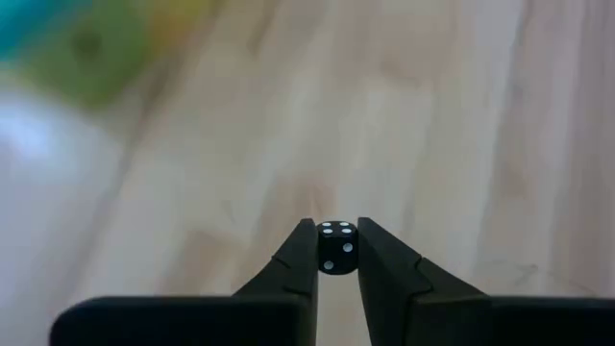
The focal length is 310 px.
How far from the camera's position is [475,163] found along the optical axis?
0.678 ft

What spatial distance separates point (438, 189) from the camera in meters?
0.203

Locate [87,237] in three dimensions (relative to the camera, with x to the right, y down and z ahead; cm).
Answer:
(-14.3, 4.0, 19.8)

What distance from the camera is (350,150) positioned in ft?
0.690

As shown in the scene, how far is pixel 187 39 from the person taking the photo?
0.234 m

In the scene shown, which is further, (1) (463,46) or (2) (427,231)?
(1) (463,46)

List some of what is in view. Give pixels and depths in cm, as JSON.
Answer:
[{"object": "small black die", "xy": [335, 247], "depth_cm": 10.2}]

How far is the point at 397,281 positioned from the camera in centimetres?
6.5

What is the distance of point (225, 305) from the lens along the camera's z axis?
0.035m

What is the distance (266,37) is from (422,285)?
8.68 inches

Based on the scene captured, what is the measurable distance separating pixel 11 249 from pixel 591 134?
0.391 m

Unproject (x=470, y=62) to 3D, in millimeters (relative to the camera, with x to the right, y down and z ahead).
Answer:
(117, -82, 226)

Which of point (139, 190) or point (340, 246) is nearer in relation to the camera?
point (340, 246)

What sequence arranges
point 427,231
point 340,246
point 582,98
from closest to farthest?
point 340,246, point 427,231, point 582,98

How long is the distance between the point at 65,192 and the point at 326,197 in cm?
17.4

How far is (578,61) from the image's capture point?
22.5 cm

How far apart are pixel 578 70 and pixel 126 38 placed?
0.336 m

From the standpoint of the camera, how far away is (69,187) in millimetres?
206
